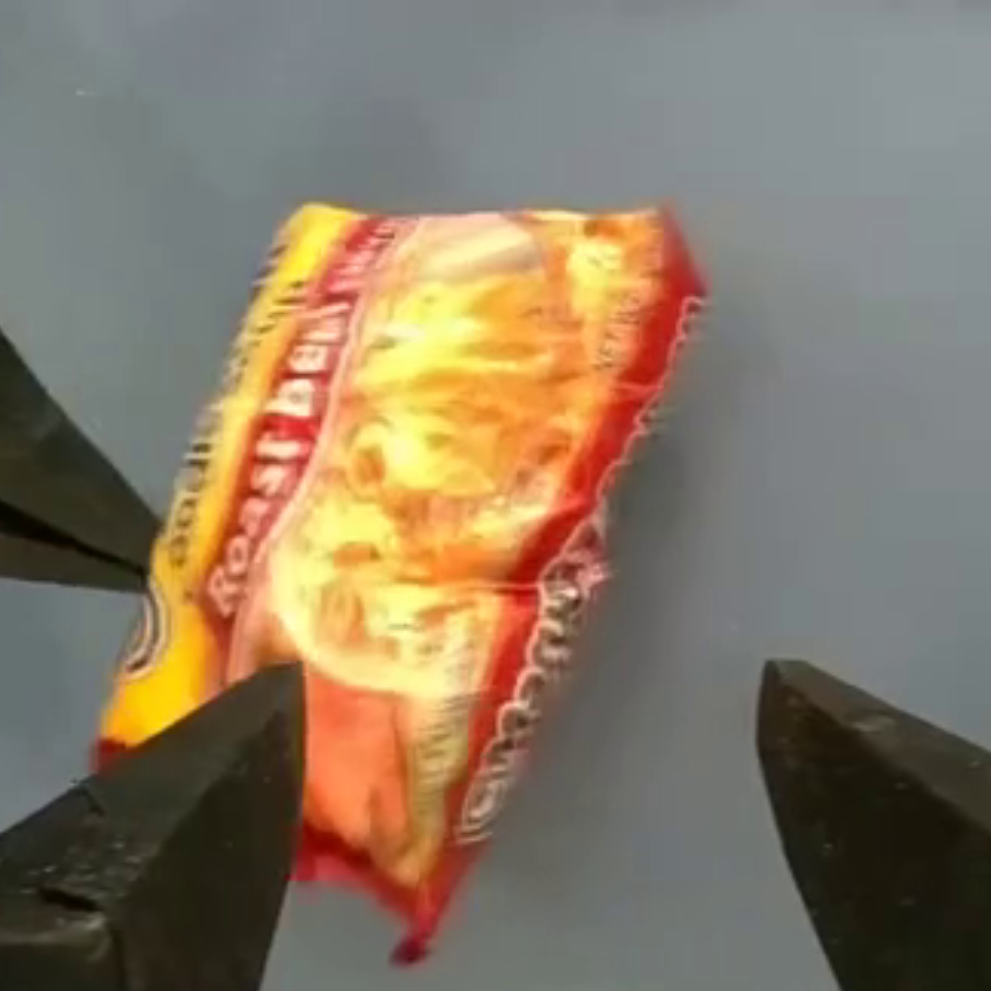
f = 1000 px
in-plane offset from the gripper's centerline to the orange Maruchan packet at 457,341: left by 0 inches, then up by 1 inch
